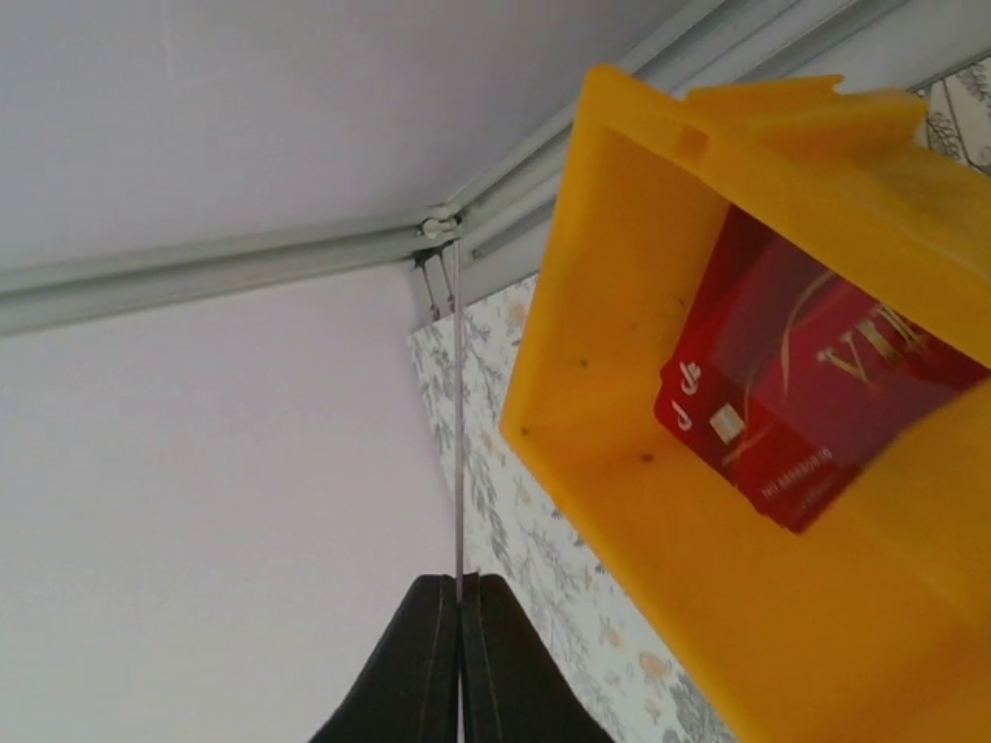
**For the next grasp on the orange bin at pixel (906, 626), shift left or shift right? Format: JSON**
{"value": "right"}

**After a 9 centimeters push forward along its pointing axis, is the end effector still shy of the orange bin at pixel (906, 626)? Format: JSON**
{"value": false}

